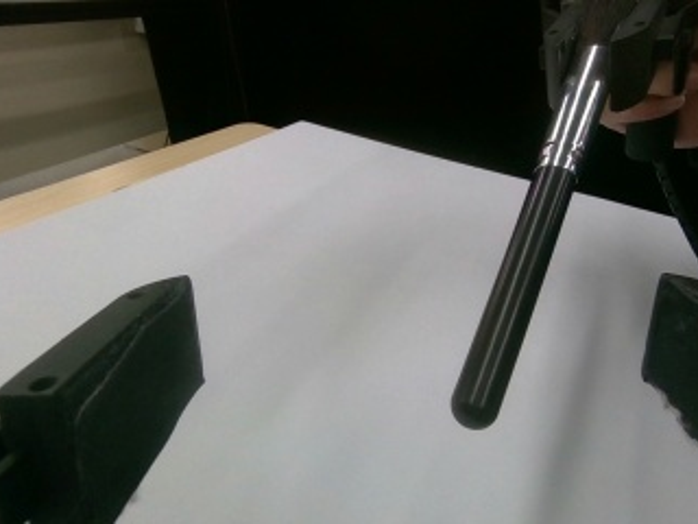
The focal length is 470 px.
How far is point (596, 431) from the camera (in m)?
0.247
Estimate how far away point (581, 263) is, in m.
0.385
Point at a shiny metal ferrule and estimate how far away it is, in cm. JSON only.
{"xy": [574, 125], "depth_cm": 13.8}
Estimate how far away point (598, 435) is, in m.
0.245
